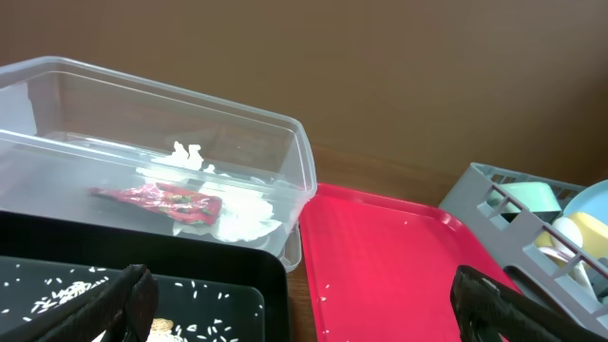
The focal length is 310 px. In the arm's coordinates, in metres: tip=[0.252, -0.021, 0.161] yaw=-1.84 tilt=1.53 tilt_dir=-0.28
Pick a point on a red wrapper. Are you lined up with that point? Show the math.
Red wrapper: at (191, 207)
Spot straight below the gripper: below the picture
Gap right in the picture ≈ -0.070 m
Gap up in the picture ≈ 0.158 m
Picture right, in the arm's axes = (cos(yaw), sin(yaw)) = (cos(-1.84), sin(-1.84)) = (-0.266, -0.964)
Picture up, in the arm's axes = (-sin(yaw), cos(yaw)) = (0.964, -0.266)
Move = gap right * picture right + gap up * picture up = -0.070 * (-0.266, -0.964) + 0.158 * (0.964, -0.266) = (0.171, 0.025) m
Goal = tip + move = (0.252, -0.021) + (0.171, 0.025) = (0.423, 0.004) m
Length of the move = sqrt(0.171^2 + 0.025^2) = 0.173 m
Lined up (within 0.02 m)? 0.173 >= 0.02, so no
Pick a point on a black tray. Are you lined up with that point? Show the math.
Black tray: at (237, 271)
Spot straight below the gripper: below the picture
Gap right in the picture ≈ -0.015 m
Gap up in the picture ≈ 0.141 m
Picture right, in the arm's axes = (cos(yaw), sin(yaw)) = (cos(-1.84), sin(-1.84)) = (-0.266, -0.964)
Picture up, in the arm's axes = (-sin(yaw), cos(yaw)) = (0.964, -0.266)
Move = gap right * picture right + gap up * picture up = -0.015 * (-0.266, -0.964) + 0.141 * (0.964, -0.266) = (0.140, -0.023) m
Goal = tip + move = (0.252, -0.021) + (0.140, -0.023) = (0.392, -0.044) m
Length of the move = sqrt(0.140^2 + (-0.023)^2) = 0.142 m
Lined up (within 0.02 m)? 0.142 >= 0.02, so no
